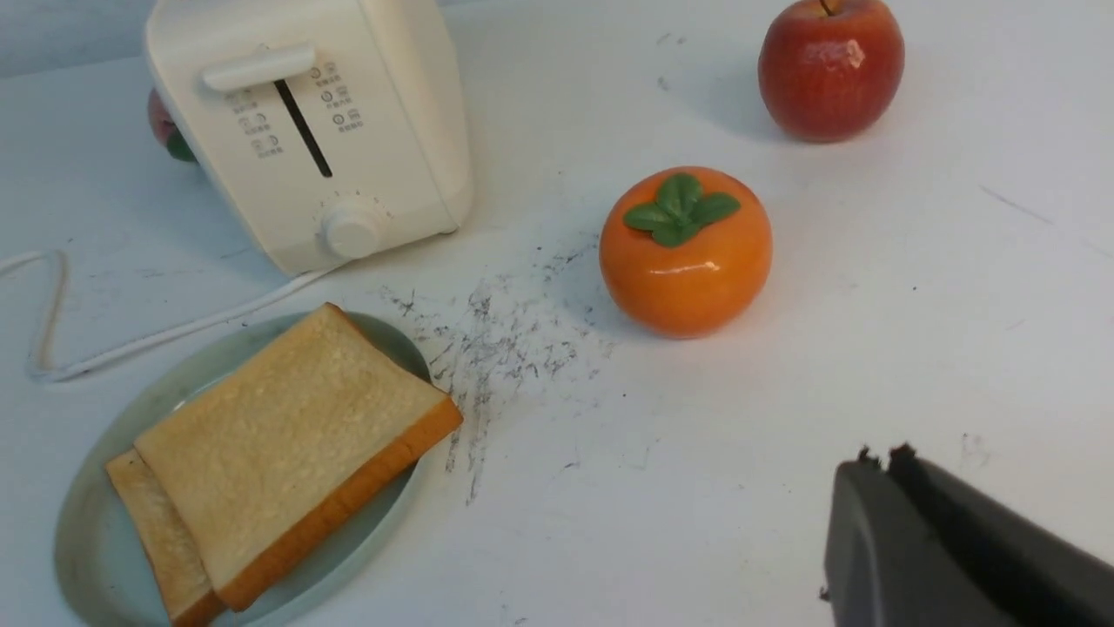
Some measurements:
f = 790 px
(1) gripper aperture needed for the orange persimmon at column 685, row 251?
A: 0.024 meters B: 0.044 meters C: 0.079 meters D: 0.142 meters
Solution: C: 0.079 meters
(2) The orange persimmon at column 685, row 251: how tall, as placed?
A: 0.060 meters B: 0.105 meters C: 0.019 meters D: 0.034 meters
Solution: A: 0.060 meters
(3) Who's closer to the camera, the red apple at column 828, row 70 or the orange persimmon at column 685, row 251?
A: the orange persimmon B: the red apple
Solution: A: the orange persimmon
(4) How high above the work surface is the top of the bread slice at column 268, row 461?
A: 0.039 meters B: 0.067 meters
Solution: A: 0.039 meters
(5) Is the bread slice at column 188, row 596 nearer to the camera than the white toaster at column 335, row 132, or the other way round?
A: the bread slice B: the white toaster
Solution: A: the bread slice
